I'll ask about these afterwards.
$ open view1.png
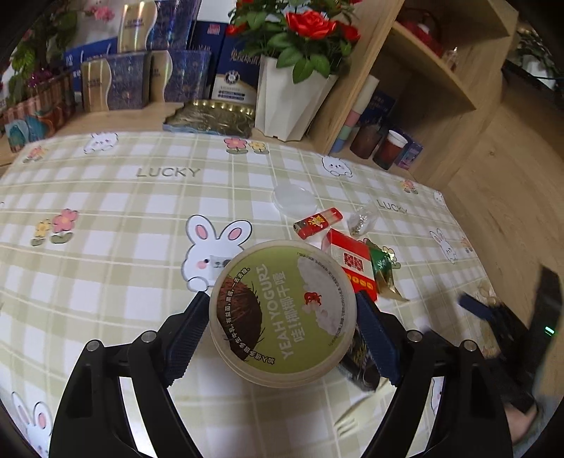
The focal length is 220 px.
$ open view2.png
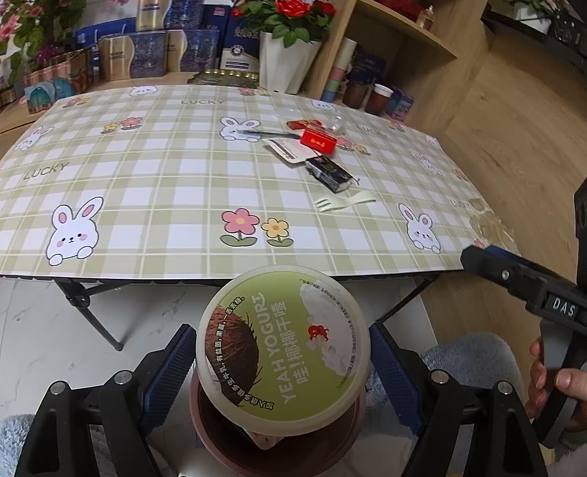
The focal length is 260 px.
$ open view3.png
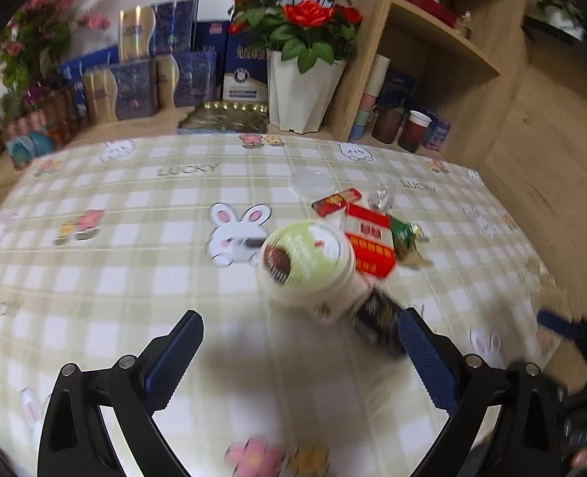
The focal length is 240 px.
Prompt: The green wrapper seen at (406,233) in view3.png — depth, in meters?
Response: 0.275 m

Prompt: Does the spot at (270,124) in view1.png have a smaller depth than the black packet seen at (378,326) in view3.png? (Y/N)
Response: N

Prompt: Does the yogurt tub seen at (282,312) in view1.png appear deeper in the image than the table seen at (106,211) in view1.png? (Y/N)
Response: N

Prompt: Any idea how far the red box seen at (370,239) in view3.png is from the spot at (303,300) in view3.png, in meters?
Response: 0.098 m

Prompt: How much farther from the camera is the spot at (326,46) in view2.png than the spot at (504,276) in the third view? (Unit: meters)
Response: 0.272 m

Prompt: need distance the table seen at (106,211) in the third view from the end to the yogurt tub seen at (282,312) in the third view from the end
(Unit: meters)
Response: 0.235 m

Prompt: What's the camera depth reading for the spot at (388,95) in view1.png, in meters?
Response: 0.658 m

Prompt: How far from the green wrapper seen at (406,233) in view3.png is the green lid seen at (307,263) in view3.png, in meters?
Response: 0.146 m

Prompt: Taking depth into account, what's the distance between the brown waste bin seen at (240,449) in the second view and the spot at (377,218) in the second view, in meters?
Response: 0.424 m

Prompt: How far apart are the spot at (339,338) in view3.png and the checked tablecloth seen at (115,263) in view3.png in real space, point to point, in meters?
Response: 0.236 m

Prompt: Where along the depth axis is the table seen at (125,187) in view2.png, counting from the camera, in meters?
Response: 0.263 m

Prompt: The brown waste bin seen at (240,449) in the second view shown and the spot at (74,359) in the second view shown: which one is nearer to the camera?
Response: the brown waste bin seen at (240,449) in the second view shown

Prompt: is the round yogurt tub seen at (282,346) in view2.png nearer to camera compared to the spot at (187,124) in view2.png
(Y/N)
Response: Y

